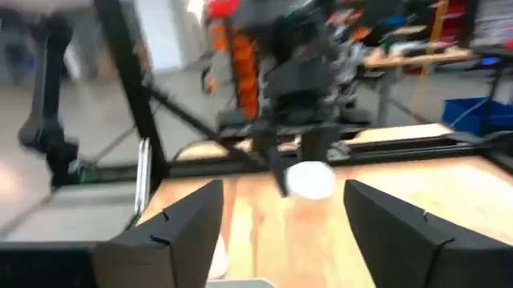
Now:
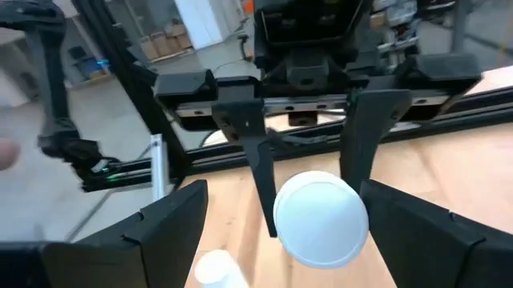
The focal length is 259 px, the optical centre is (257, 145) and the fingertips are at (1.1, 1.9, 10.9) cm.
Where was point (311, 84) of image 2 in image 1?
[300, 122]
